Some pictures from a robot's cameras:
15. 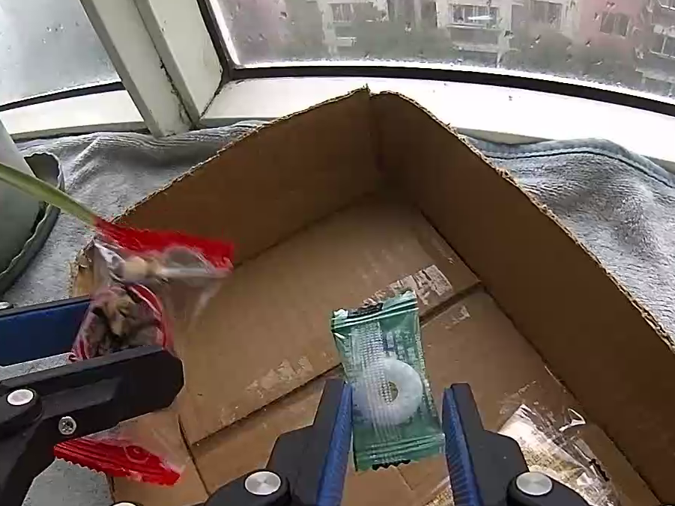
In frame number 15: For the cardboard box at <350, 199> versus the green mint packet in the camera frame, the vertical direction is up.
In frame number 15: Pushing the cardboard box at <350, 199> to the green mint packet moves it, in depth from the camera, closer
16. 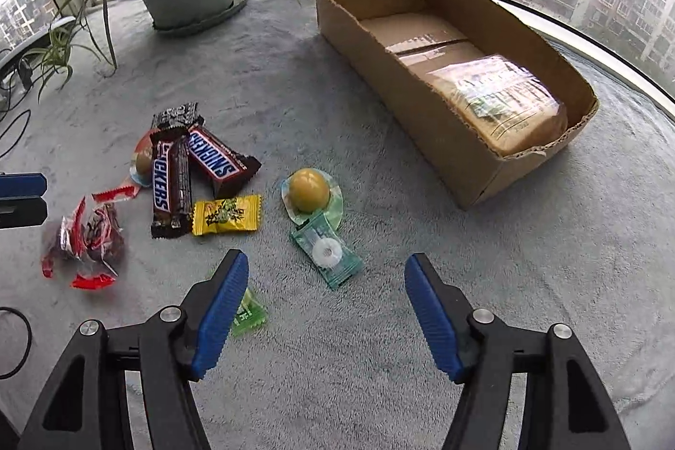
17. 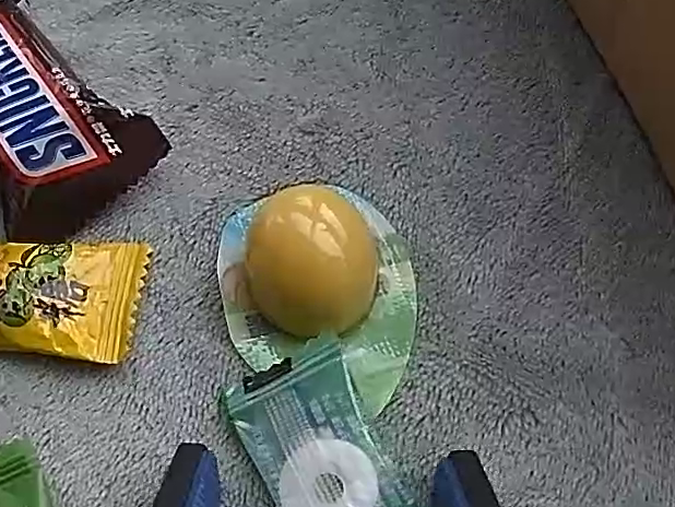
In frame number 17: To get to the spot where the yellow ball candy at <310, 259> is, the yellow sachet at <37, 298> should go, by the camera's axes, 2.2 inches right, 0.3 inches up and 0.3 inches back.
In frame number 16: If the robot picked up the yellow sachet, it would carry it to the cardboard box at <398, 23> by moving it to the right in the frame.
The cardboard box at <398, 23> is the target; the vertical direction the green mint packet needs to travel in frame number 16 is up.
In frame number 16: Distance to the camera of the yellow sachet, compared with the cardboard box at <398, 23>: closer.
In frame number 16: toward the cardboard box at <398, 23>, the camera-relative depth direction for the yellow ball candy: farther
